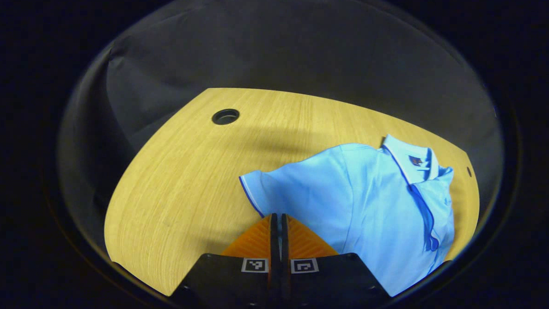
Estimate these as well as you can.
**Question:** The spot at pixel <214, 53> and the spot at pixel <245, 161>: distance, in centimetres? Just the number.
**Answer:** 28.4

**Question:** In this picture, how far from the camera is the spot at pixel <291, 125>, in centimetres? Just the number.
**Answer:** 25.5

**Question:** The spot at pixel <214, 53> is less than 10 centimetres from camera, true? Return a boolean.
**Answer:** False

